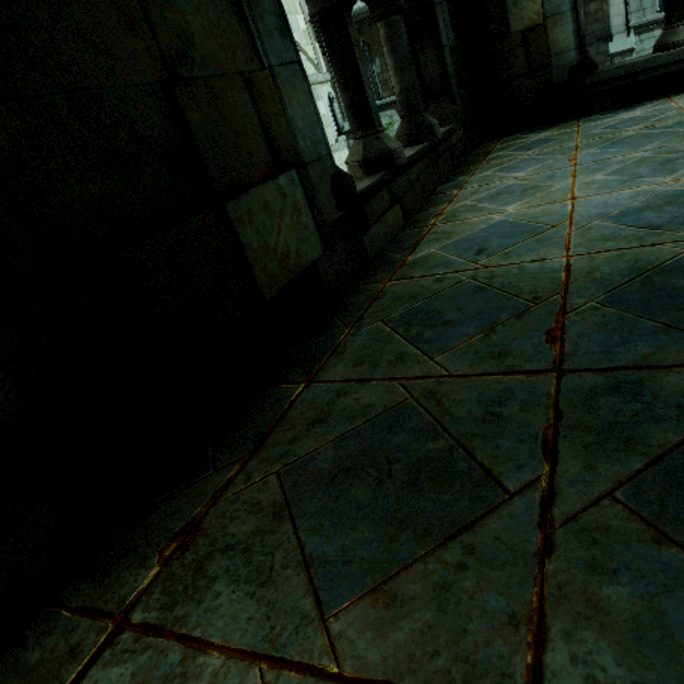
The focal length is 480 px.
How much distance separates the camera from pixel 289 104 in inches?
86.9

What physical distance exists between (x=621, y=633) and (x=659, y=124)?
423 centimetres

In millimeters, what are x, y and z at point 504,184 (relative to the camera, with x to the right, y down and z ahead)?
(1219, -1186, 3428)

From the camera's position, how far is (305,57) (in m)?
19.5

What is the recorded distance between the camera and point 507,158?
13.9 ft

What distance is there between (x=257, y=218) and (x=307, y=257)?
1.15ft

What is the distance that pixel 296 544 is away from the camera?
1129 mm

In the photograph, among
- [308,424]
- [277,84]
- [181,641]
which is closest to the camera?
[181,641]

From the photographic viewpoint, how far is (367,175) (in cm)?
323

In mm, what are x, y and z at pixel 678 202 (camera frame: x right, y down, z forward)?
(1600, -667, 2090)

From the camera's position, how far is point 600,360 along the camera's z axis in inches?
51.4

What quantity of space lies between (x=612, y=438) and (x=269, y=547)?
83 cm

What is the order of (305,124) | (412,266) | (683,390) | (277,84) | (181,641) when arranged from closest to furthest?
1. (181,641)
2. (683,390)
3. (277,84)
4. (305,124)
5. (412,266)

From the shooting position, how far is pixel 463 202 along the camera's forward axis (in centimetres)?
333

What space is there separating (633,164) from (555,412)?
2.49 meters

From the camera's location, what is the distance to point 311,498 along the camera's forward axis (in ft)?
4.08

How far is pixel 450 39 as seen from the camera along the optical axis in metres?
4.71

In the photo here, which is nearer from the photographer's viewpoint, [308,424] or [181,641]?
[181,641]

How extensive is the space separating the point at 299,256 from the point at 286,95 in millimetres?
739

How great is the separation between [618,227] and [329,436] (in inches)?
65.0

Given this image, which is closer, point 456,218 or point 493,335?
point 493,335

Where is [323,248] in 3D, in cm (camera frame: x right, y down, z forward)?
(-8, -47, 239)

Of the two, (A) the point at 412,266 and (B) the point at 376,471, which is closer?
(B) the point at 376,471
